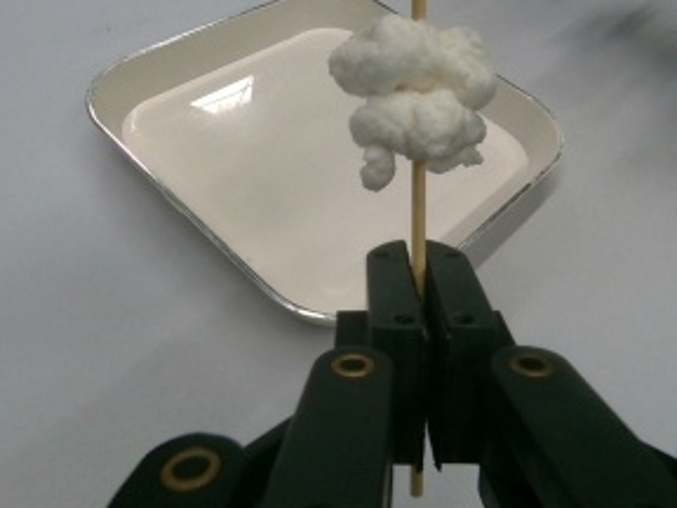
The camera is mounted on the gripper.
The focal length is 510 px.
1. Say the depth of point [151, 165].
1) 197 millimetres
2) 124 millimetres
1)
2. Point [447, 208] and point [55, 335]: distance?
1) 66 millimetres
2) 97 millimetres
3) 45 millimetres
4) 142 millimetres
4)
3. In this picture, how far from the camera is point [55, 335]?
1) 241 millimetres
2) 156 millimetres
2)
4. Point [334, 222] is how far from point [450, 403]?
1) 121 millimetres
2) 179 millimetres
1)
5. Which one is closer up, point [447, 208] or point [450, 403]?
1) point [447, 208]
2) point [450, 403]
2)
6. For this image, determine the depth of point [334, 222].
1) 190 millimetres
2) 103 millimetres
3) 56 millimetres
1)
